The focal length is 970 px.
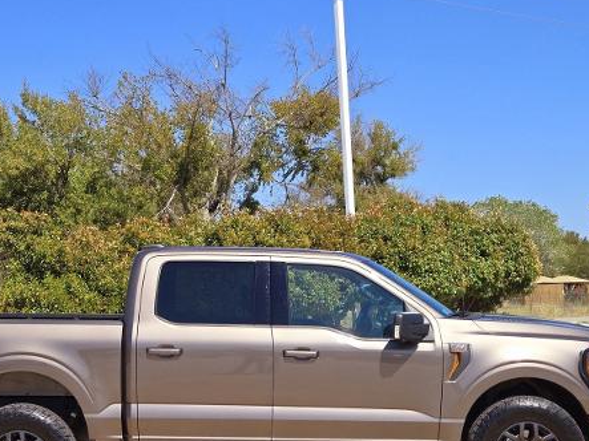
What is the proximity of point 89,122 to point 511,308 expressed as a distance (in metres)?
21.3

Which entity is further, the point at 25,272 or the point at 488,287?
the point at 488,287

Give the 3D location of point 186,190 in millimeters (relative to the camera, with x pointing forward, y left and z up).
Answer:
(29930, 3341, 928)

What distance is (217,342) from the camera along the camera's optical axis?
271 inches

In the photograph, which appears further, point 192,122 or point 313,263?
point 192,122

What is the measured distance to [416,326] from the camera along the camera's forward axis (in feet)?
22.4

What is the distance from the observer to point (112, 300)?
604 inches

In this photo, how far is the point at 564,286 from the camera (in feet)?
223

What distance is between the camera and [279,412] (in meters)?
6.84

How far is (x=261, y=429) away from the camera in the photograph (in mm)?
6835

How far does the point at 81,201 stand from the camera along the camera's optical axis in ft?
91.3

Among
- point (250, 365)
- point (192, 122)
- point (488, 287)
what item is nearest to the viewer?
point (250, 365)

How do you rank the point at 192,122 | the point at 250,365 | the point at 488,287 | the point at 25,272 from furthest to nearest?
1. the point at 192,122
2. the point at 488,287
3. the point at 25,272
4. the point at 250,365

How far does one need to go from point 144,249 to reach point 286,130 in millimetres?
24877

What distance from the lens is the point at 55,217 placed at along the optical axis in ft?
89.5

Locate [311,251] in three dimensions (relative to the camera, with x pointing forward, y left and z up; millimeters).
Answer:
(7314, -130, -235)

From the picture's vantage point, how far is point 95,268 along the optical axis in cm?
1543

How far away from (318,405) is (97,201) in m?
21.9

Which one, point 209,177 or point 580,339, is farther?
point 209,177

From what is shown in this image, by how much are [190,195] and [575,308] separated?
21.8 m

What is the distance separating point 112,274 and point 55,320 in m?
8.44

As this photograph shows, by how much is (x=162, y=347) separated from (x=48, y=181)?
22593mm

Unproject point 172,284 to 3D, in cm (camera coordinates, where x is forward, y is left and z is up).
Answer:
(713, 90, -48)
